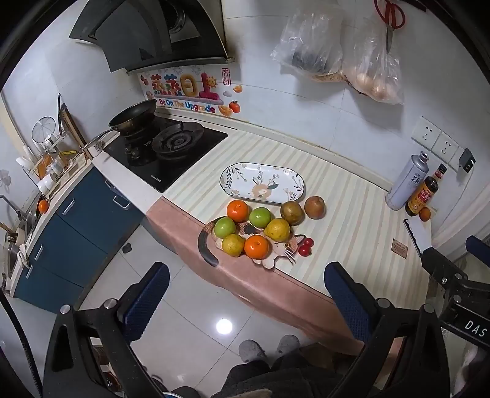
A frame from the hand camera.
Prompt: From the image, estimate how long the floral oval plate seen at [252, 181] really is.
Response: close to 27.9 cm

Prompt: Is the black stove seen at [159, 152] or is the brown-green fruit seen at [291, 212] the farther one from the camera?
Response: It's the black stove.

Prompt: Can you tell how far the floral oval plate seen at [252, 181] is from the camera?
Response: Roughly 62.8 cm from the viewpoint.

